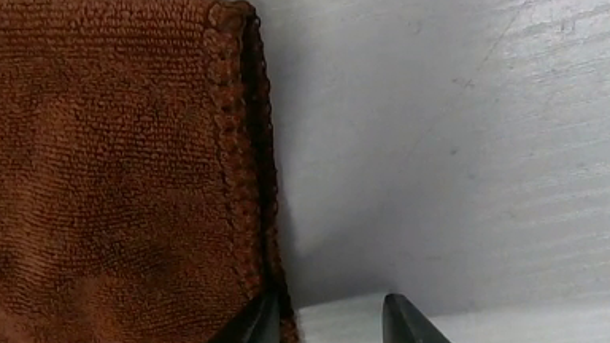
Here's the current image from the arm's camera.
[request] how far is the rust-brown towel at <45, 177> off the gripper centerline, left or right? Roughly is fine.
[reply] 6 centimeters left.
[request] remaining end effector advance to the rust-brown towel at <45, 177>? Roughly is fine.
[reply] About 1 centimeter.
